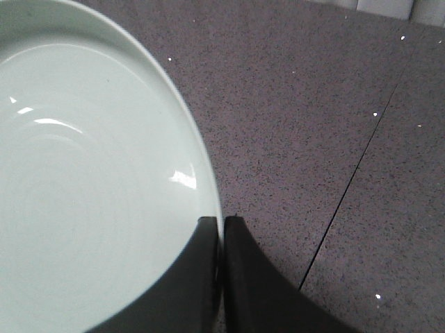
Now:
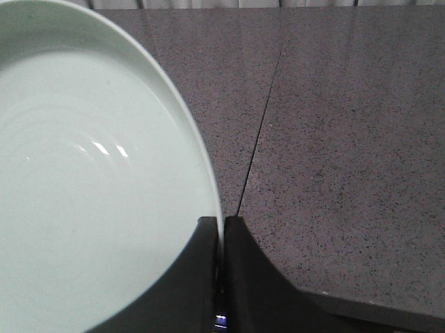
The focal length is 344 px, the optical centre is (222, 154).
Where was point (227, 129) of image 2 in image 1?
[298, 201]
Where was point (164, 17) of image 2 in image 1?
[265, 7]
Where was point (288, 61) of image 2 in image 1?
[396, 115]
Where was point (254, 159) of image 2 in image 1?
[317, 257]
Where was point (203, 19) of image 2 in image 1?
[308, 19]
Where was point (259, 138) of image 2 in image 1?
[331, 227]
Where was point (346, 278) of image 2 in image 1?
out of view
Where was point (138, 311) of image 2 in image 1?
on the gripper
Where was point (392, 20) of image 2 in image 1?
out of view
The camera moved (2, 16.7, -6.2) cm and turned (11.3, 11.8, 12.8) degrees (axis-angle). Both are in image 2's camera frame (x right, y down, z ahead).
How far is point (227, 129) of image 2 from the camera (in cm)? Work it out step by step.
Same point in image 1: (298, 201)
Lens distortion: small
Corrected for the turn = (298, 201) rotated by (-11.3, -11.8, -12.8) degrees = (244, 260)
Disparity in y = 260 − 129 = 131 px
Pixels from centre = 260 − 154 = 106 px
Depth = (focal length × move down − pixels from centre × move ahead) / disparity = (344 × 16.7 − 106 × (-6.2)) / 131 = (5744.8 − (-657.2)) / 131 = 6402 / 131 = 48.9 cm
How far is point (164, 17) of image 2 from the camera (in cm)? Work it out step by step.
Same point in image 1: (265, 7)
Lens distortion: small
Corrected for the turn = (265, 7) rotated by (-11.3, -11.8, -12.8) degrees = (169, 83)
Disparity in y = 83 − 17 = 66 px
Pixels from centre = 83 − 154 = -71 px
Depth = (focal length × move down − pixels from centre × move ahead) / disparity = (344 × 16.7 − (-71) × (-6.2)) / 66 = (5744.8 − 440.2) / 66 = 5304.6 / 66 = 80.4 cm
